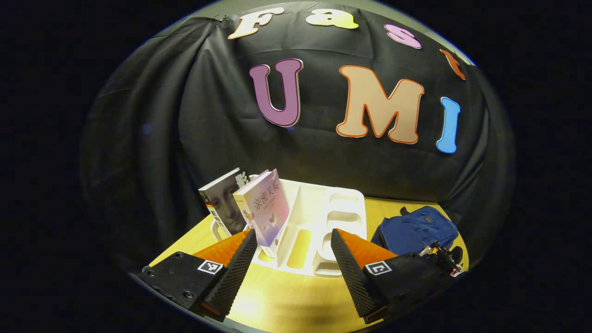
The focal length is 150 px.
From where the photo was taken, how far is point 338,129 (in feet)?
1.66

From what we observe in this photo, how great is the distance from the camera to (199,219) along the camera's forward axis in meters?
0.70

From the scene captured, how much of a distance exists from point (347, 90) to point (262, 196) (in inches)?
18.32

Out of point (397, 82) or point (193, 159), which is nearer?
point (397, 82)

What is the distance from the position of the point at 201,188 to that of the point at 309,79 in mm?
499

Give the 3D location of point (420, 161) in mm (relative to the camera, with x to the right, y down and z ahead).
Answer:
(534, -45, 474)

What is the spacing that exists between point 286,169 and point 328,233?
0.44 m

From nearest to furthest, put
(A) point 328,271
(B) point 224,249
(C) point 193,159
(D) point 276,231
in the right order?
(B) point 224,249, (A) point 328,271, (D) point 276,231, (C) point 193,159

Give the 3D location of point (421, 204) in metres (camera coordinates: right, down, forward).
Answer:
(0.708, 0.217, 0.595)

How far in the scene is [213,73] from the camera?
44.5 centimetres

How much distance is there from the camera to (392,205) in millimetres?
608

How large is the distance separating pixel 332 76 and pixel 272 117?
29.1 cm

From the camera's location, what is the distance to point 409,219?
41.8cm

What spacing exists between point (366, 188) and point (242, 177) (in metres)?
0.53

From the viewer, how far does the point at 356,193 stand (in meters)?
0.38

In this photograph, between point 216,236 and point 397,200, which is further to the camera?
point 397,200

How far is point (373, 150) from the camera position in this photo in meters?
0.52

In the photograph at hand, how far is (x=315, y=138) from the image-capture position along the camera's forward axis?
0.55 meters

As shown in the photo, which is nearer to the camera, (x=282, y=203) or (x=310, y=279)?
(x=310, y=279)

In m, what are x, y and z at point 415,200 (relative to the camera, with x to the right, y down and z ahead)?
(0.662, 0.193, 0.611)

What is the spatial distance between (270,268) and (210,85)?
0.82 meters

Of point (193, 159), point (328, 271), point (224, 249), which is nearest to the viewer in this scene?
point (224, 249)

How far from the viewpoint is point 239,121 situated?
577 mm
